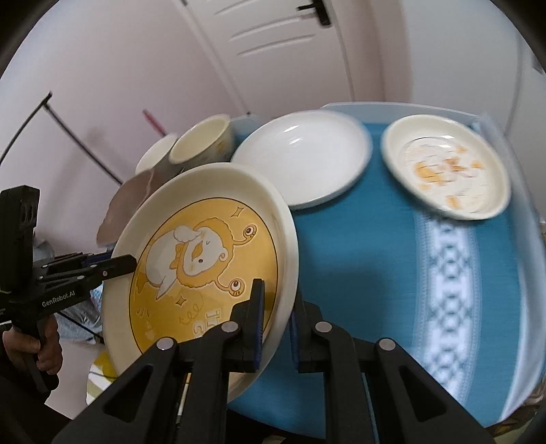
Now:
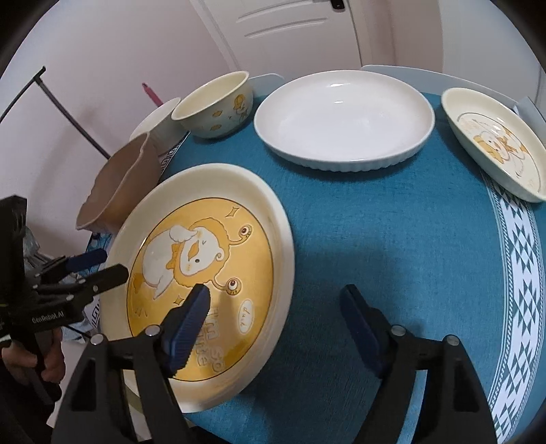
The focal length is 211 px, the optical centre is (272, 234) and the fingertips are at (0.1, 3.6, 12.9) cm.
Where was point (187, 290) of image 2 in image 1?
[189, 290]
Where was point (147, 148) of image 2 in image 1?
[153, 184]
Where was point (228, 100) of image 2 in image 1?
[212, 148]
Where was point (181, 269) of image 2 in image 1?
[184, 269]
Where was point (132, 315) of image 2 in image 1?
[134, 315]
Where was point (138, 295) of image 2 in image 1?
[141, 295]
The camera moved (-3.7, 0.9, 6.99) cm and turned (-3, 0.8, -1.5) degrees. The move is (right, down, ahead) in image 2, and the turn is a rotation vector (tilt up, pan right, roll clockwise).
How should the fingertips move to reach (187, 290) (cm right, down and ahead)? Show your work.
Same point in image 1: (189, 290)
Lens distortion: too large to triangulate
Depth by eye ~ 14.4 cm
Right of the camera ~ -6.4 cm
Down from the camera ~ 4.2 cm
Offset = (right, down, depth) - fingertips = (-6.4, 4.2, 14.4) - (0.1, 3.6, 12.9) = (-6.5, 0.6, 1.5) cm
If I closed now, would that point be between the fingertips? no
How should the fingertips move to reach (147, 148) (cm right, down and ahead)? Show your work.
Same point in image 1: (153, 184)
Lens distortion: too large to triangulate
Depth by eye ~ 20.0 cm
Right of the camera ~ -14.7 cm
Down from the camera ~ -10.1 cm
Offset = (right, down, depth) - fingertips = (-14.7, -10.1, 20.0) - (0.1, 3.6, 12.9) = (-14.8, -13.7, 7.1) cm
If I closed now, would that point be between the fingertips? no
